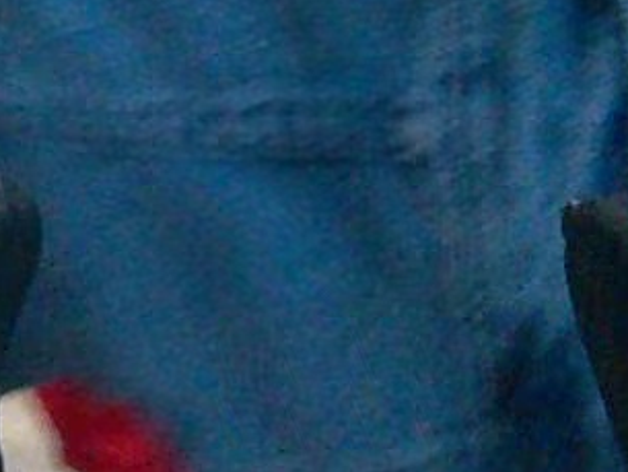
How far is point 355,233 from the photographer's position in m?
0.13

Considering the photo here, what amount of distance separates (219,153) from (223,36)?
0.02 m

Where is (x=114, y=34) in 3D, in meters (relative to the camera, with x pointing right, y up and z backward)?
(-0.036, 0.035, -0.142)

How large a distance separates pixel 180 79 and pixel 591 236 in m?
0.07

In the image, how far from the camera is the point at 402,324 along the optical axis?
13.3 centimetres

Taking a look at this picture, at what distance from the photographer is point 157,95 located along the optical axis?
143 mm

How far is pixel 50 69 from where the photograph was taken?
14.9cm

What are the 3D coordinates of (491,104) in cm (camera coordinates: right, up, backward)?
(2.4, 1.8, -11.7)

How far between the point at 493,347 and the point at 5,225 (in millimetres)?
73

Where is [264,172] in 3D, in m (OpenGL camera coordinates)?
(-0.009, 0.011, -0.138)

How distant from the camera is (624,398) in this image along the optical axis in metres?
0.09

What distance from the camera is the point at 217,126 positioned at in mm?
140

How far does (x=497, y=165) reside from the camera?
11.9cm

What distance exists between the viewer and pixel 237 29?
0.13 meters

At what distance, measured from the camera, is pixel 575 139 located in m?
0.12

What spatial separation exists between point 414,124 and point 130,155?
0.05 metres

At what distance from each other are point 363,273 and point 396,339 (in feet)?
0.04
